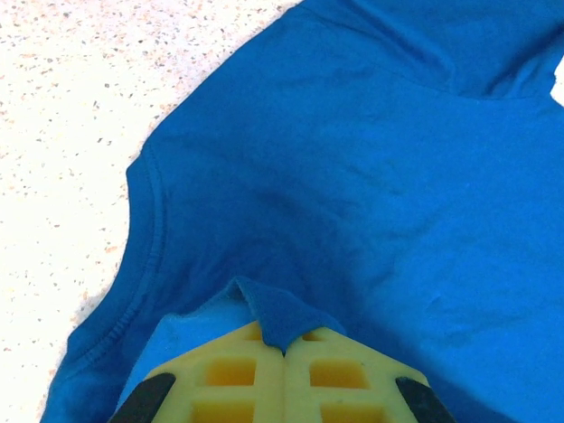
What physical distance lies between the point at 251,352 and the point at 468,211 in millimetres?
238

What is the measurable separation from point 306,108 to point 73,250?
0.615 feet

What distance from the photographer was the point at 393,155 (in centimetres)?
25.7

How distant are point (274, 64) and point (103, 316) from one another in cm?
20.7

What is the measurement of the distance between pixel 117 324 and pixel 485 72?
321mm

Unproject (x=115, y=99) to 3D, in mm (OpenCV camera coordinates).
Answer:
(-117, -78, 243)

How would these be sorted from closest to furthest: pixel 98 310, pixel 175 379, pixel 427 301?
pixel 175 379 → pixel 98 310 → pixel 427 301

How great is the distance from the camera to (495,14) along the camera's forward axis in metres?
0.274

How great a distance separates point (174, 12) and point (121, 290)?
0.657 feet

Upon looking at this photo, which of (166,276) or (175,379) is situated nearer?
(175,379)

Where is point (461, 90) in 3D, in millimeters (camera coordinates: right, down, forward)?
(137, -92, 266)

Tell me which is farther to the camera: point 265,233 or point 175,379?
point 265,233

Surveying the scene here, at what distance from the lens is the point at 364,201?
0.251 meters

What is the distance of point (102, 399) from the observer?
0.215 m

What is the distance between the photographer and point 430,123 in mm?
262

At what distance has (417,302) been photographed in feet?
0.813

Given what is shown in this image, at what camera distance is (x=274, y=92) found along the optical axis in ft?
0.830

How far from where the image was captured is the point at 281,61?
25.6cm

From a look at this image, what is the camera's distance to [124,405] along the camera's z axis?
55 millimetres

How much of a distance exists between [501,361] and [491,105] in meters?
0.189

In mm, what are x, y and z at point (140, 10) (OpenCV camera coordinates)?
(-103, -146, 251)

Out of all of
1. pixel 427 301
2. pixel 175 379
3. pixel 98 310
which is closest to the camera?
pixel 175 379
